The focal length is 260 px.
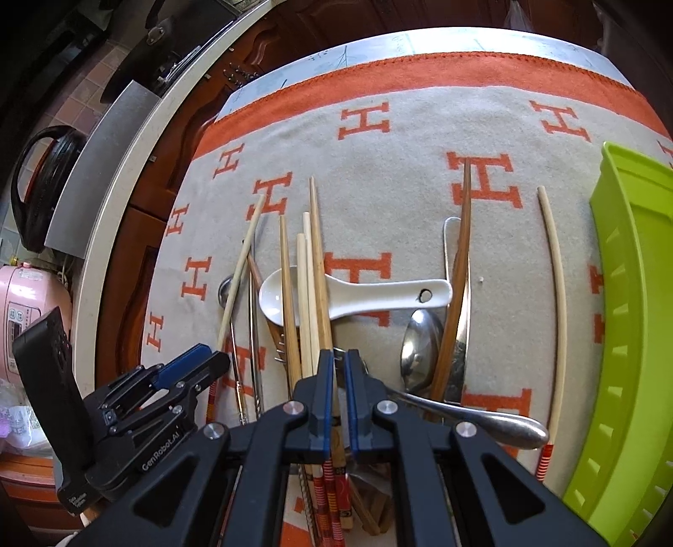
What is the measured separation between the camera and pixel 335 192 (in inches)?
7.11

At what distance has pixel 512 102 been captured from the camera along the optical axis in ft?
0.426

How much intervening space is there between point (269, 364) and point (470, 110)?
25.0 cm

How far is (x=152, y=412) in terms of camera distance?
0.109 metres

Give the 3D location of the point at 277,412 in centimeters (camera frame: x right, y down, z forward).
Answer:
(-1.9, 3.9, 7.5)

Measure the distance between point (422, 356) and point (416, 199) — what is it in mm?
97

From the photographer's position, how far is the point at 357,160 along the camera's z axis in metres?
0.179

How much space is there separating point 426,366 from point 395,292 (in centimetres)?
4.2

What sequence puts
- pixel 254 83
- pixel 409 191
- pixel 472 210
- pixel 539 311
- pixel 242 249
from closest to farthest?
pixel 539 311 < pixel 472 210 < pixel 409 191 < pixel 242 249 < pixel 254 83

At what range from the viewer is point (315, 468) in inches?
4.71

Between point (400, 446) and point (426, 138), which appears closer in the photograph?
point (400, 446)

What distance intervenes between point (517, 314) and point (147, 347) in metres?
0.382

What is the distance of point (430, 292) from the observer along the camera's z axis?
12.4cm

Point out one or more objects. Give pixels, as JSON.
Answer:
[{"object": "pink rice cooker", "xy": [21, 319]}, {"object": "pale countertop", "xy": [125, 177]}]

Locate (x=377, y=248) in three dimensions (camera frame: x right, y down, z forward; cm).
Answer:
(2.5, -2.6, 15.7)

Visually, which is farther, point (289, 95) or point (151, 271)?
point (151, 271)

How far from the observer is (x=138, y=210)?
1.053ft

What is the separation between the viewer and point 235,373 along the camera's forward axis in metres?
0.184
